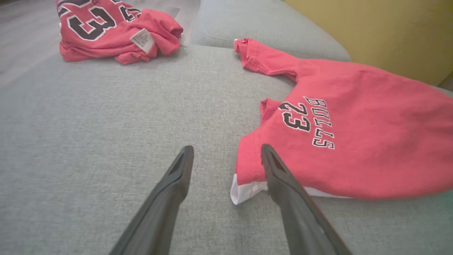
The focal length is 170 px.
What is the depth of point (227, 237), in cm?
12.1
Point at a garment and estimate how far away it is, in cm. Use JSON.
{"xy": [101, 22], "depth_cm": 27.3}
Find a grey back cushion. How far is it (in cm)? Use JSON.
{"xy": [101, 118], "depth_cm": 17.2}
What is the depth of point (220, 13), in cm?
61.8
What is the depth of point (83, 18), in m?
0.252
